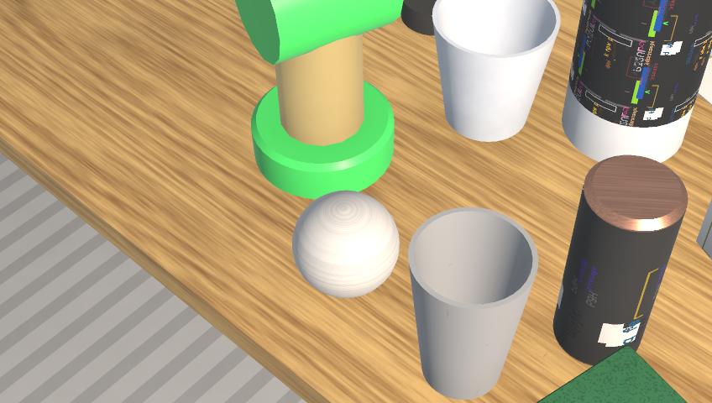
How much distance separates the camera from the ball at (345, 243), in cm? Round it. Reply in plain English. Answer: 60 cm from the camera.
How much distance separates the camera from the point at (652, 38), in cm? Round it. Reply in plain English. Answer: 63 cm from the camera.
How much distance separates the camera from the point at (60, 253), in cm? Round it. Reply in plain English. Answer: 163 cm from the camera.
